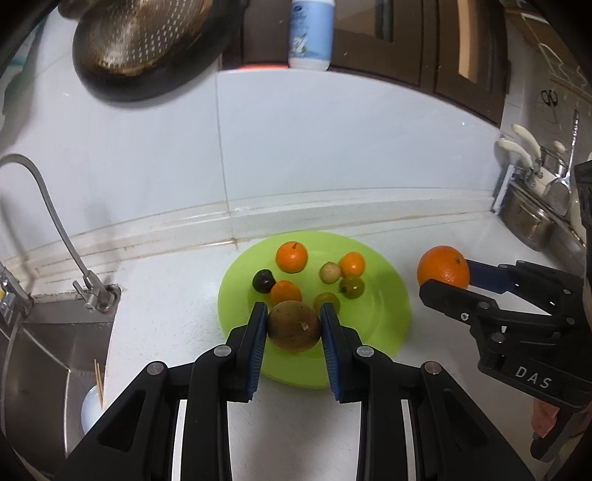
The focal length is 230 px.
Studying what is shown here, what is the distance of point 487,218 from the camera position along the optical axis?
0.460 meters

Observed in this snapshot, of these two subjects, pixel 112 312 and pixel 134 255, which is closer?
pixel 112 312

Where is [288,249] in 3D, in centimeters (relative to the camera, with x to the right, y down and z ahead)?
(-0.6, -0.2, 27.5)

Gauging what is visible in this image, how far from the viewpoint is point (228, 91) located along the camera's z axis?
21.8cm

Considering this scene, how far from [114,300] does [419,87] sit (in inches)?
25.25

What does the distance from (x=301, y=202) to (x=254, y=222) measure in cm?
8.0

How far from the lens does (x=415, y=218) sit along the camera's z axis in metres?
0.417

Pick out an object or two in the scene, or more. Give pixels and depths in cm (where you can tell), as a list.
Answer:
- green plate (385,326): 22.2 cm
- dark fruit (263,280): 25.3 cm
- steel sink (44,340)
- faucet (56,222)
- round brown fruit (294,326): 10.1 cm

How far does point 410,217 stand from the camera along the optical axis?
0.413 meters

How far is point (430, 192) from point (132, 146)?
1.739ft

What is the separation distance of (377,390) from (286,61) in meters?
0.377

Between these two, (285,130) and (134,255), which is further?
(134,255)

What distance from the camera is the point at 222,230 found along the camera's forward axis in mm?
331

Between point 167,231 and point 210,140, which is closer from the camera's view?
point 210,140

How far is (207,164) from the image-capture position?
0.897 ft

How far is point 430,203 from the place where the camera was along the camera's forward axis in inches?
16.01

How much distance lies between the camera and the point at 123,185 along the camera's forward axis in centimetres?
24.8

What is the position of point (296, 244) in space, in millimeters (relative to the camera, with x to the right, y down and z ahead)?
(4, -9, 281)
